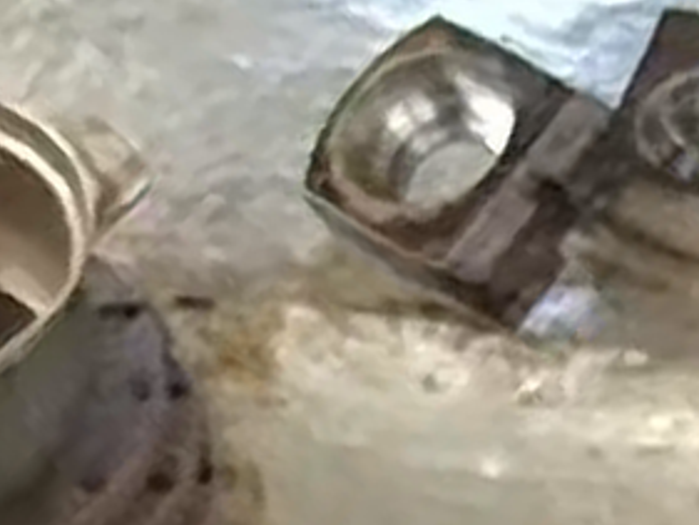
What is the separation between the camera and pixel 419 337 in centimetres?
125.9

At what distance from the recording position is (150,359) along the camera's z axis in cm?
108.8

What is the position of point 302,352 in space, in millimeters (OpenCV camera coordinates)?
(-30, 56, 1253)

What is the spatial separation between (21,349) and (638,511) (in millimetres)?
424

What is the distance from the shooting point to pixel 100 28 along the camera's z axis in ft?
5.45

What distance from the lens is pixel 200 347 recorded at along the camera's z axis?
4.088 feet

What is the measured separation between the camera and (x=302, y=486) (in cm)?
121.7

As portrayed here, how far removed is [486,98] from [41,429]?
56.0 centimetres

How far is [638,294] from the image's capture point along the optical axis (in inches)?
53.73

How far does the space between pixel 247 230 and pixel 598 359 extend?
326 millimetres

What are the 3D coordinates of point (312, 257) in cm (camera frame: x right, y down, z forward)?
(-2.6, -0.4, 141.0)

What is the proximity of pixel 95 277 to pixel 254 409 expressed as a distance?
0.602 feet

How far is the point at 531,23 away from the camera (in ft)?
5.46

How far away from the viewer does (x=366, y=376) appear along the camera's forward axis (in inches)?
48.81

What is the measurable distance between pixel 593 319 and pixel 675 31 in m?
0.27

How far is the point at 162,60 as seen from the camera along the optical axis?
1.62 meters

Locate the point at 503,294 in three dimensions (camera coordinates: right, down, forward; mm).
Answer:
(104, 22, 1337)

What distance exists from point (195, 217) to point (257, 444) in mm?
294
